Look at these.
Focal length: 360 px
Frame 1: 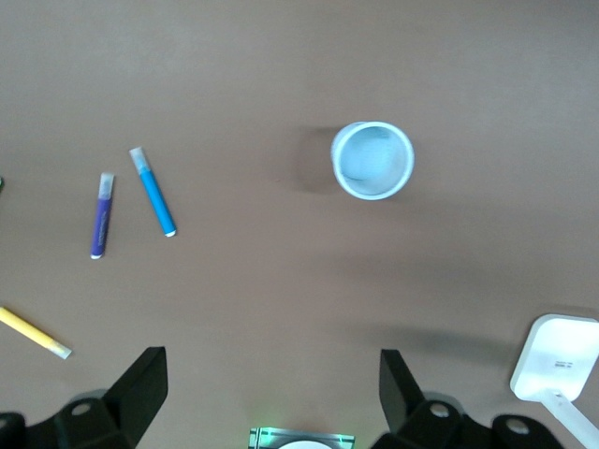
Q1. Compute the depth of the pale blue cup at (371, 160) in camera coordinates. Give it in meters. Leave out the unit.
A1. 0.508

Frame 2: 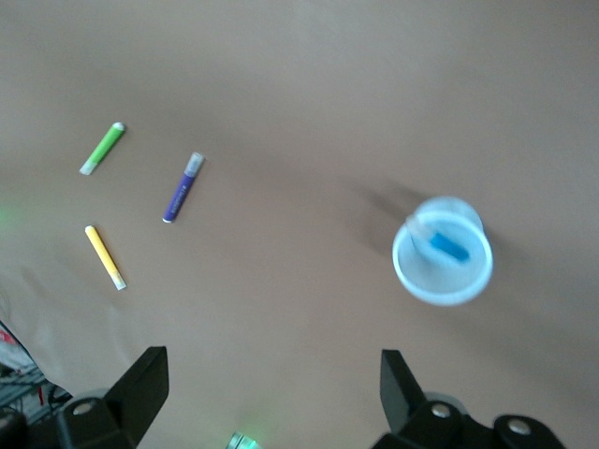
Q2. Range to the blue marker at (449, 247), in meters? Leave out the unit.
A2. 0.379

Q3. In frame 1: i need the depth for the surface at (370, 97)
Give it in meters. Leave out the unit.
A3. 0.486

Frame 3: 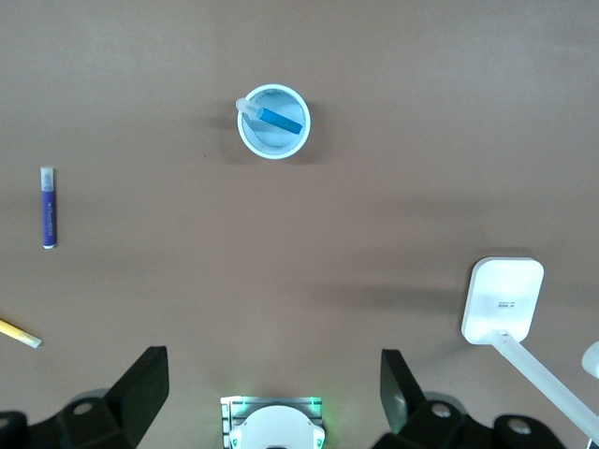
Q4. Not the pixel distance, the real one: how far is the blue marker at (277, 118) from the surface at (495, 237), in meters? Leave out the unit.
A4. 0.416

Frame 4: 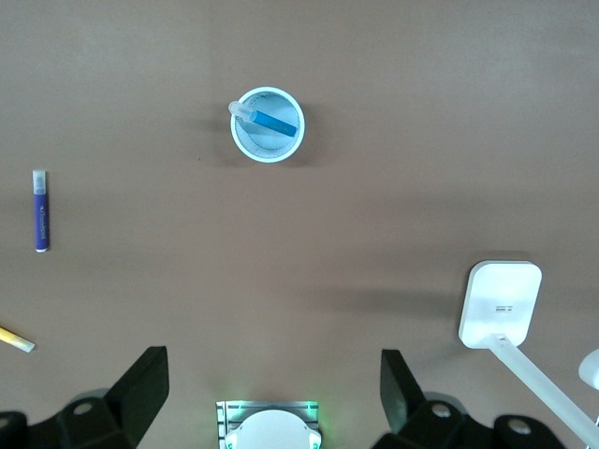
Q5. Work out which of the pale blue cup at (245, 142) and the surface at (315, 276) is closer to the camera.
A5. pale blue cup at (245, 142)

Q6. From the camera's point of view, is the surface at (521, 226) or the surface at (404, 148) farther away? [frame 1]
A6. surface at (521, 226)

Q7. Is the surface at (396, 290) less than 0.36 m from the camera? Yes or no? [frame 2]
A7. No.

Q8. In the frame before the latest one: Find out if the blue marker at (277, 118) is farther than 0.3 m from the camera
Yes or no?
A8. Yes.

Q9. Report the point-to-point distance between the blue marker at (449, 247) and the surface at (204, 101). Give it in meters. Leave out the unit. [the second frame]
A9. 0.380

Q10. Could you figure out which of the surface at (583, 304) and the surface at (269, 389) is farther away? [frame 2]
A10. surface at (269, 389)

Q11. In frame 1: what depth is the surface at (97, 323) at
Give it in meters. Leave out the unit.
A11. 0.592

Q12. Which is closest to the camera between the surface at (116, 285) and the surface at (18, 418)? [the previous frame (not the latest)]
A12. surface at (18, 418)

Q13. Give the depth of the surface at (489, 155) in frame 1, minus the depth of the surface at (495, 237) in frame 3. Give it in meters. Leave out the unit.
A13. -0.097

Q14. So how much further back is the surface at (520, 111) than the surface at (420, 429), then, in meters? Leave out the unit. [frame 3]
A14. 0.450

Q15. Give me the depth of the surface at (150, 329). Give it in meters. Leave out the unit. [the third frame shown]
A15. 0.647

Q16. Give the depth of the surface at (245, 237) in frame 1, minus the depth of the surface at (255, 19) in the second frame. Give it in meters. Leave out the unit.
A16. 0.093

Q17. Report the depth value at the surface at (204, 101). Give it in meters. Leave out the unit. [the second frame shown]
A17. 0.514

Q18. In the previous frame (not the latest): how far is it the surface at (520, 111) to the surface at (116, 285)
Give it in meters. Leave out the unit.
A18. 0.712

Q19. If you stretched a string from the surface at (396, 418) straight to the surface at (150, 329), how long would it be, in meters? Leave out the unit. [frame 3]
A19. 0.618

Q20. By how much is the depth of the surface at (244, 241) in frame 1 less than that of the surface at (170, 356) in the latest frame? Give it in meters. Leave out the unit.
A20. 0.108

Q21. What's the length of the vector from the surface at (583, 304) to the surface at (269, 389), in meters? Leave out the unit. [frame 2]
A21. 0.464

